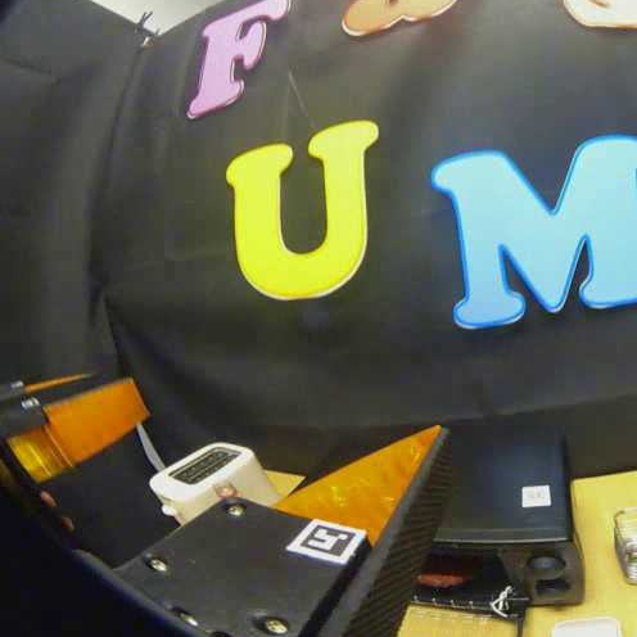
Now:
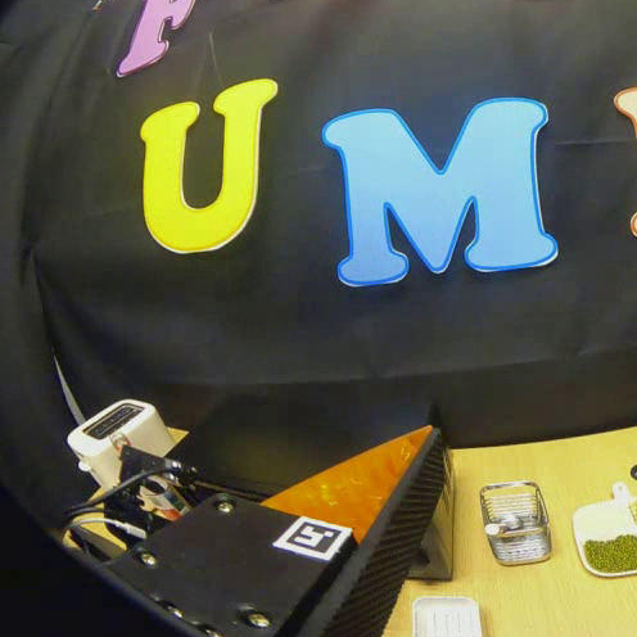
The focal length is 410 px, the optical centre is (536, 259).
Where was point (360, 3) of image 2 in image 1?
[447, 42]
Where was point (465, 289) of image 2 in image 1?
[581, 325]
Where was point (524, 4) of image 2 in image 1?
[609, 40]
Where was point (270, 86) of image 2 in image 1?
[369, 129]
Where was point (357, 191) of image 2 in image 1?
[471, 234]
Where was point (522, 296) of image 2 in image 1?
[635, 328]
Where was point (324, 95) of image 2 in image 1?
[425, 137]
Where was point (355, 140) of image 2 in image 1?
[465, 184]
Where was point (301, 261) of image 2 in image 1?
[413, 304]
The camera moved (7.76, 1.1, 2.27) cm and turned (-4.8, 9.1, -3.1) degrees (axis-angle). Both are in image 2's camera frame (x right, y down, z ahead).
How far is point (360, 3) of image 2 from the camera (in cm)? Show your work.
Match in image 1: (447, 42)
Lens distortion: too large to triangulate
Depth ≈ 53.4 cm
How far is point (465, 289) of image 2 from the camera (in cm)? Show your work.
Match in image 1: (581, 325)
Lens distortion: too large to triangulate
Depth ≈ 61.6 cm
